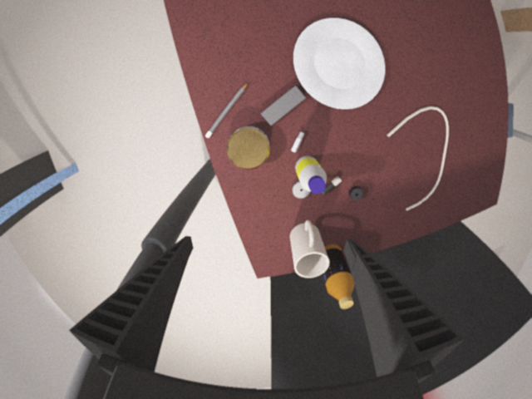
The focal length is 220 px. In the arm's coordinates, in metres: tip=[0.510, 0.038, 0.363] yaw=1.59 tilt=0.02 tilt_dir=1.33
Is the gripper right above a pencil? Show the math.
Pencil: at (226, 110)
Where the gripper would land: (268, 141)
Gap right in the image ≈ -0.083 m
Gap up in the image ≈ 0.061 m
Image right, in the arm's axes = (cos(yaw), sin(yaw)) = (cos(1.59), sin(1.59)) = (-0.019, 1.000)
Image up, in the arm's axes = (-sin(yaw), cos(yaw)) = (-1.000, -0.019)
Move = gap right × image right + gap up × image up = -0.083 × (-0.019, 1.000) + 0.061 × (-1.000, -0.019) = (-0.059, -0.084) m
Target = tip + move = (0.510, 0.038) + (-0.059, -0.084) = (0.451, -0.046) m
Length of the move = √((-0.059)² + (-0.084)²) = 0.103 m
Lined up (within 0.02 m)? 0.103 ≥ 0.02, so no
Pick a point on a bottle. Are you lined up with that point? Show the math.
Bottle: at (311, 174)
Where the gripper would land: (268, 141)
Gap right in the image ≈ 0.078 m
Gap up in the image ≈ -0.047 m
Image right, in the arm's axes = (cos(yaw), sin(yaw)) = (cos(1.59), sin(1.59)) = (-0.019, 1.000)
Image up, in the arm's axes = (-sin(yaw), cos(yaw)) = (-1.000, -0.019)
Move = gap right × image right + gap up × image up = 0.078 × (-0.019, 1.000) + (-0.047) × (-1.000, -0.019) = (0.046, 0.079) m
Target = tip + move = (0.510, 0.038) + (0.046, 0.079) = (0.556, 0.117) m
Length of the move = √(0.046² + 0.079²) = 0.091 m
Lined up (within 0.02 m)? 0.091 ≥ 0.02, so no
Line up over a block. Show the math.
Block: at (283, 105)
Where the gripper would land: (268, 141)
Gap right in the image ≈ 0.029 m
Gap up in the image ≈ 0.069 m
Image right, in the arm's axes = (cos(yaw), sin(yaw)) = (cos(1.59), sin(1.59)) = (-0.019, 1.000)
Image up, in the arm's axes = (-sin(yaw), cos(yaw)) = (-1.000, -0.019)
Move = gap right × image right + gap up × image up = 0.029 × (-0.019, 1.000) + 0.069 × (-1.000, -0.019) = (-0.070, 0.028) m
Target = tip + move = (0.510, 0.038) + (-0.070, 0.028) = (0.440, 0.066) m
Length of the move = √((-0.070)² + 0.028²) = 0.075 m
Lined up before the move (within 0.02 m)? 0.075 ≥ 0.02, so no
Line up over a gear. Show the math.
Gear: at (298, 191)
Where the gripper would land: (268, 141)
Gap right in the image ≈ 0.070 m
Gap up in the image ≈ -0.113 m
Image right, in the arm's axes = (cos(yaw), sin(yaw)) = (cos(1.59), sin(1.59)) = (-0.019, 1.000)
Image up, in the arm's axes = (-sin(yaw), cos(yaw)) = (-1.000, -0.019)
Move = gap right × image right + gap up × image up = 0.070 × (-0.019, 1.000) + (-0.113) × (-1.000, -0.019) = (0.112, 0.072) m
Target = tip + move = (0.510, 0.038) + (0.112, 0.072) = (0.622, 0.110) m
Length of the move = √(0.112² + 0.072²) = 0.133 m
Lined up before the move (within 0.02 m)? 0.133 ≥ 0.02, so no
